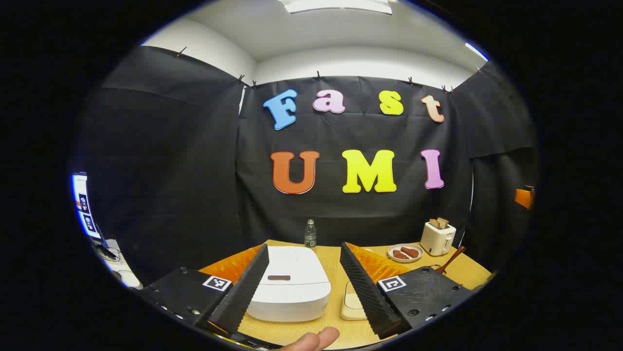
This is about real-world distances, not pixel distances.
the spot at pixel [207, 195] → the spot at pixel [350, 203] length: 34.4 in
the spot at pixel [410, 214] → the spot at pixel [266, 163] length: 40.3 in
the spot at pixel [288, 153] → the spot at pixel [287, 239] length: 25.3 in
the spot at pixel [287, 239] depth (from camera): 37.0 in
